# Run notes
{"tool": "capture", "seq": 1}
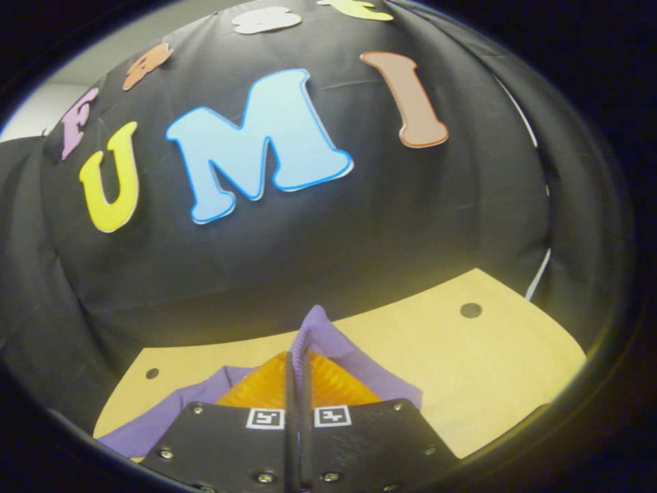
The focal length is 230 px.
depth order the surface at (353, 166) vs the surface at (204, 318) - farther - the surface at (204, 318)
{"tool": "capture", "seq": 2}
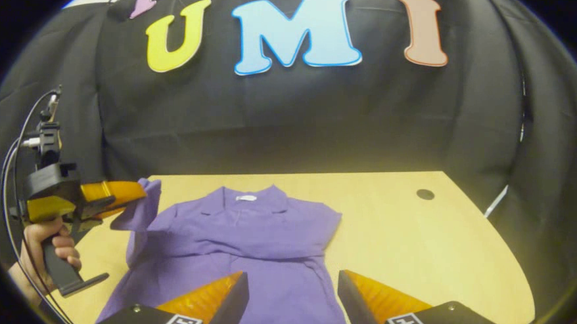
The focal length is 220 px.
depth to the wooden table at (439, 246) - 314 mm
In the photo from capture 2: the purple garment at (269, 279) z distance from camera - 292 mm
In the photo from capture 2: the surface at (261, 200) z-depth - 531 mm
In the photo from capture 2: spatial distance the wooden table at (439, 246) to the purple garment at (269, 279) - 342 mm
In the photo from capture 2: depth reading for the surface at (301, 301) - 247 mm
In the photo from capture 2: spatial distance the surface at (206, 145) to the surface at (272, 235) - 461 mm
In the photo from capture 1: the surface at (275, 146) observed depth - 366 mm
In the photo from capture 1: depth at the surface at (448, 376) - 281 mm
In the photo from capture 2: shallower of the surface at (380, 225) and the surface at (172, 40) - the surface at (380, 225)
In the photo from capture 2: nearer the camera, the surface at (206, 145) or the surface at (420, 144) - the surface at (420, 144)
